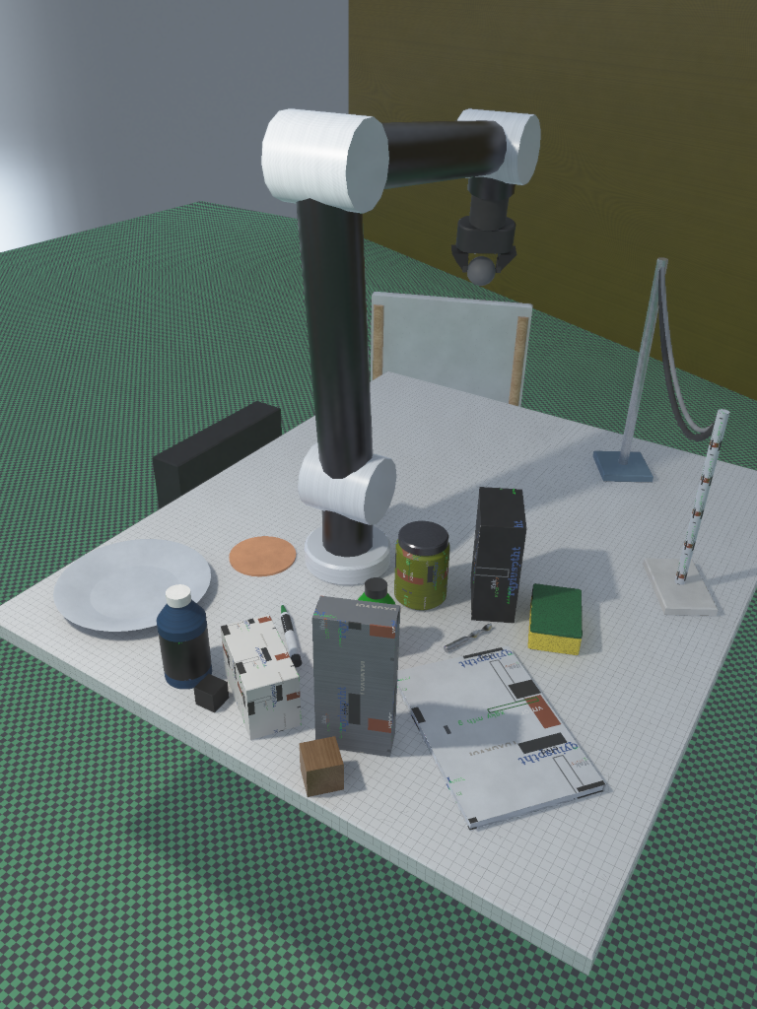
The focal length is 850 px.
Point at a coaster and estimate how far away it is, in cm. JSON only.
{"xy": [262, 556], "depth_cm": 133.4}
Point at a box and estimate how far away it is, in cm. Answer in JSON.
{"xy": [261, 676], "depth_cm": 99.5}
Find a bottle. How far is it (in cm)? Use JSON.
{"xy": [183, 639], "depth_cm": 104.6}
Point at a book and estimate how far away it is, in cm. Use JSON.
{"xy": [495, 737], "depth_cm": 101.4}
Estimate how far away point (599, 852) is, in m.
0.896
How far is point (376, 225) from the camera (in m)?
5.790
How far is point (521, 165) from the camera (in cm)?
131.2
